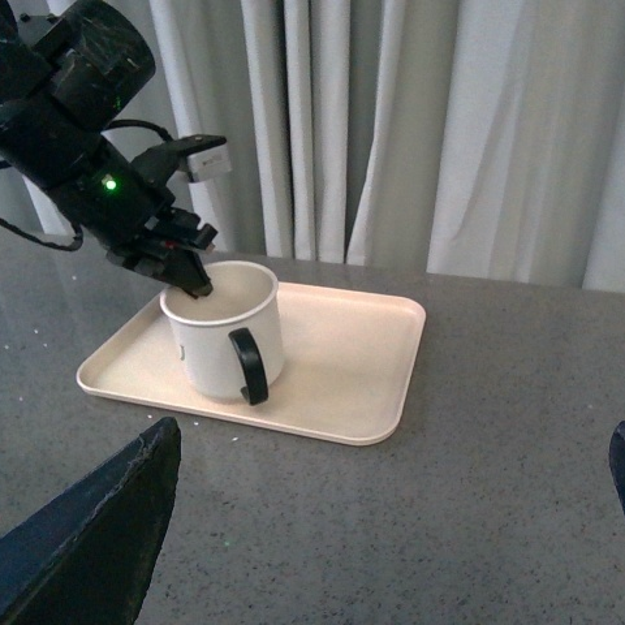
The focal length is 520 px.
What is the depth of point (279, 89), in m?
0.592
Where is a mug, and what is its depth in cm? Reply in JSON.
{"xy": [227, 331], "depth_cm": 39.6}
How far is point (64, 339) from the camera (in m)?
0.556
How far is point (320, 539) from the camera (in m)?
0.347
